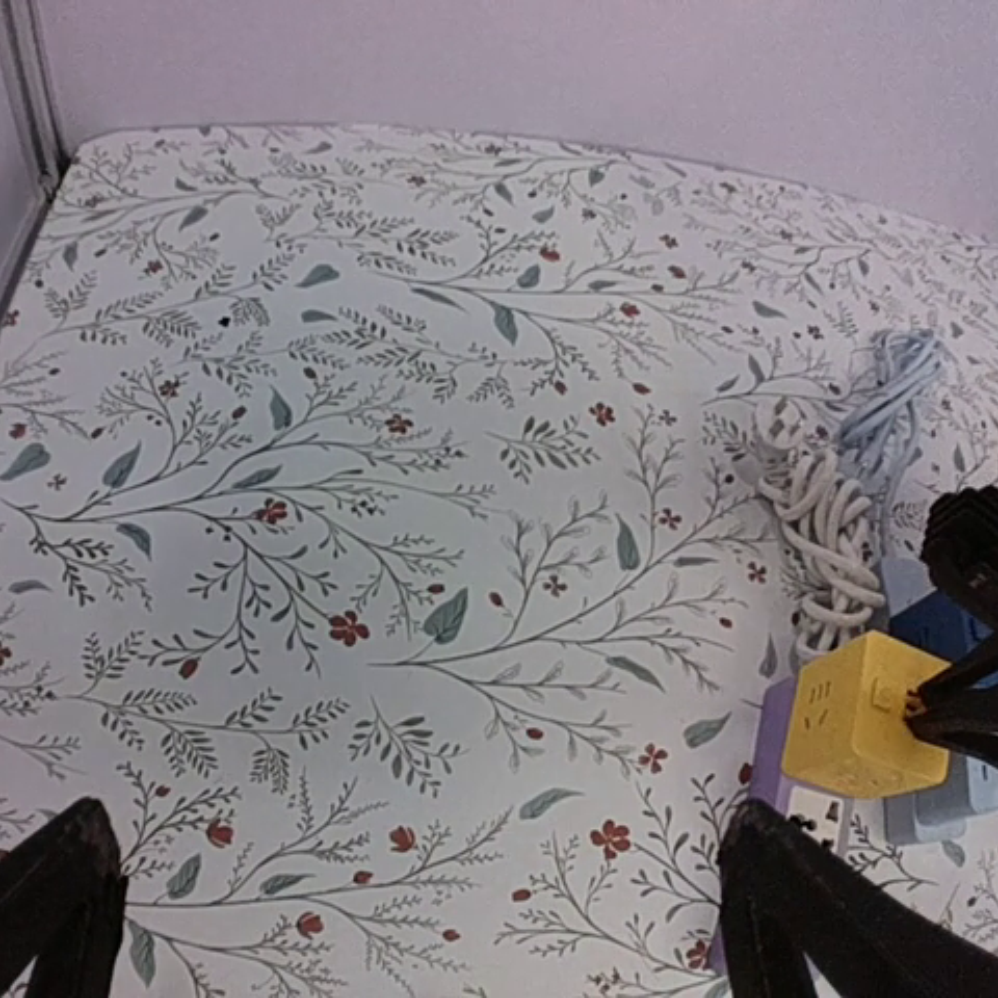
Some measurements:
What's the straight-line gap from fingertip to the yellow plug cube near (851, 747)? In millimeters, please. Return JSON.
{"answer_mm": 239}
